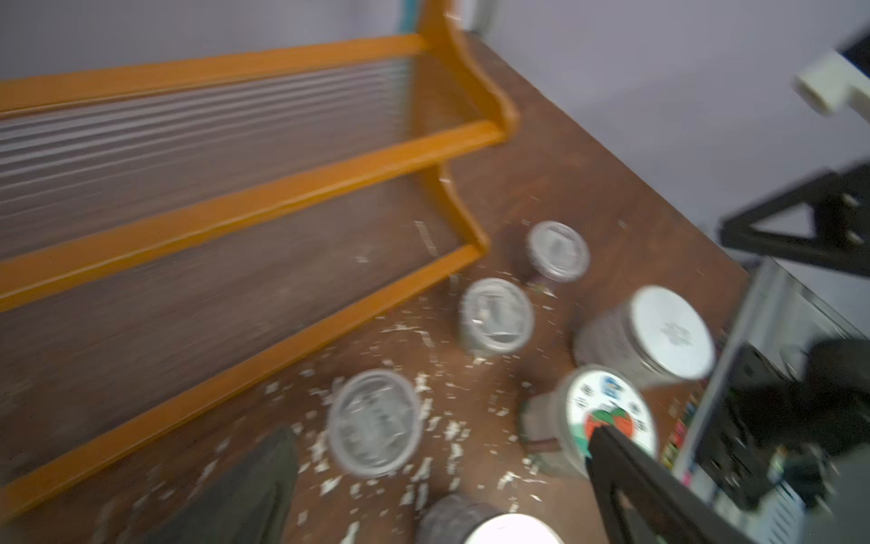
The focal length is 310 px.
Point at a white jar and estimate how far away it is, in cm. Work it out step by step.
Position in the image: (648, 338)
Edges: (633, 294), (650, 387)
Size in the image = √((650 - 633)² + (387 - 294)²) = 95 px
Real size ≈ 8.6 cm
Distance = focal length · real size / size in the image = 310 · 8.6 / 95 = 28.1 cm
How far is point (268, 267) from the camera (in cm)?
32.6
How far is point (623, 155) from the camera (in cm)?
60.8
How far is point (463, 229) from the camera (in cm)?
37.9
